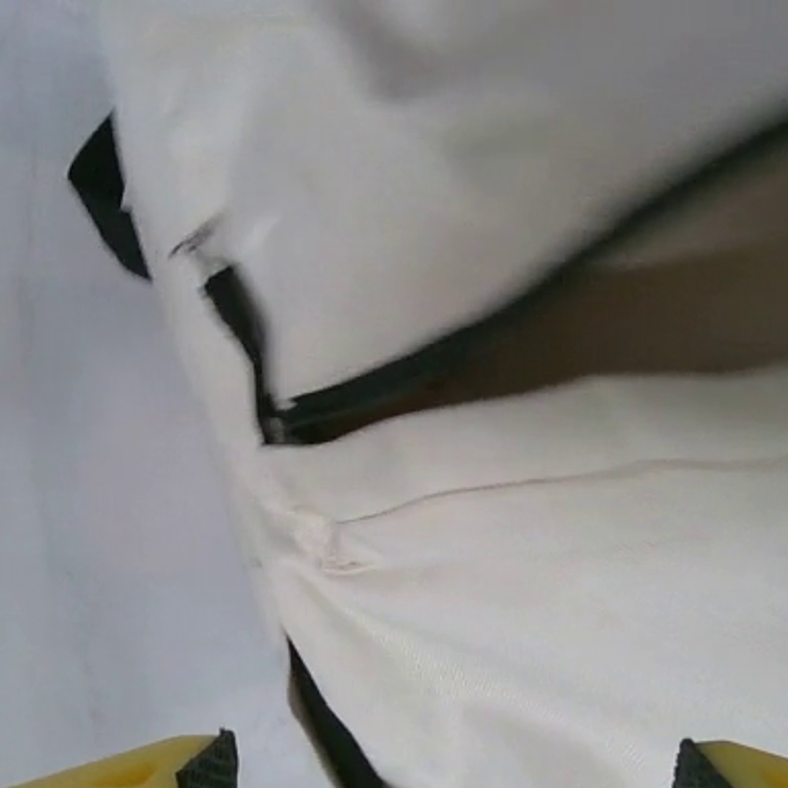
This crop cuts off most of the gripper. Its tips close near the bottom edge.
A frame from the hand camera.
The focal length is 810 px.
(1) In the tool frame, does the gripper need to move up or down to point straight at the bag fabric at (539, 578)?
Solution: down
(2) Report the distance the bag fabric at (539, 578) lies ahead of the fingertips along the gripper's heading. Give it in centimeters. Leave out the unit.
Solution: 8.9
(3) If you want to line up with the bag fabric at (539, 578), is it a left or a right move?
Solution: right
